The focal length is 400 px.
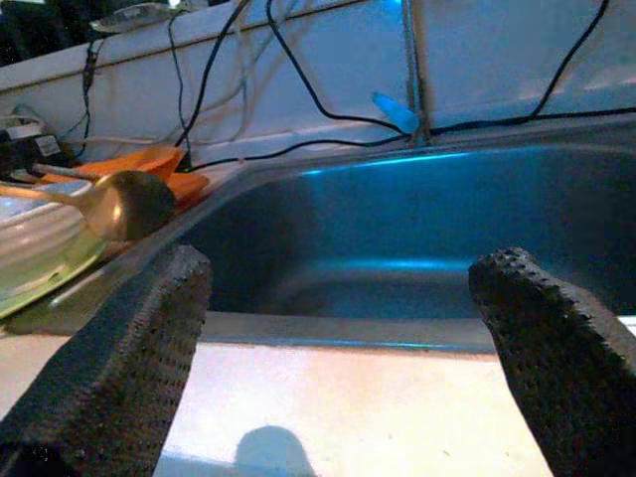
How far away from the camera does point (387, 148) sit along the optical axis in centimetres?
57.8

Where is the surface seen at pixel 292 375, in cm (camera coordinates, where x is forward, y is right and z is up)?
(18.6, -1.2, -6.6)

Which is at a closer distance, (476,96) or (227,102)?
(476,96)

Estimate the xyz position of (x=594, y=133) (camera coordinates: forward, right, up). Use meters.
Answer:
(0.454, 0.319, 0.114)

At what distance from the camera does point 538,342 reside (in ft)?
0.251

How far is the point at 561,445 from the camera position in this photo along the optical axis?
2.79 inches

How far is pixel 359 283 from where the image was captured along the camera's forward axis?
57.8 cm

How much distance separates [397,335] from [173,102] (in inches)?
24.42

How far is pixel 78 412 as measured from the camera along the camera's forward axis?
0.167 feet

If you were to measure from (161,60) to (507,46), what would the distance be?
0.520 m

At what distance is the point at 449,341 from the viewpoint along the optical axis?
18.3 cm

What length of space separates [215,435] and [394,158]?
1.441 ft

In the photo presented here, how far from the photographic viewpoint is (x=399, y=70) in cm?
55.2

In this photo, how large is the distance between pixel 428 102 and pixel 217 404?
1.713 ft

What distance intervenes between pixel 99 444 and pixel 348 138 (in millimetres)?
594

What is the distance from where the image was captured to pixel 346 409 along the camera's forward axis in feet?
0.533

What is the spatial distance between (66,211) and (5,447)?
31.6 centimetres

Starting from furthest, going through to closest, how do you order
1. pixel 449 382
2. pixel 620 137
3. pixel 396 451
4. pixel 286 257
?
pixel 286 257
pixel 620 137
pixel 449 382
pixel 396 451

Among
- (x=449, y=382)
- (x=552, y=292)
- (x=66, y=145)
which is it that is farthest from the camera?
(x=66, y=145)

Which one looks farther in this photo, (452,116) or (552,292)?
(452,116)

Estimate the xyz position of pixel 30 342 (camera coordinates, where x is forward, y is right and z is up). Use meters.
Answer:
(0.261, -0.189, -0.072)

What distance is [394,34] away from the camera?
53.3 cm

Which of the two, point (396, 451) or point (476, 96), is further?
point (476, 96)
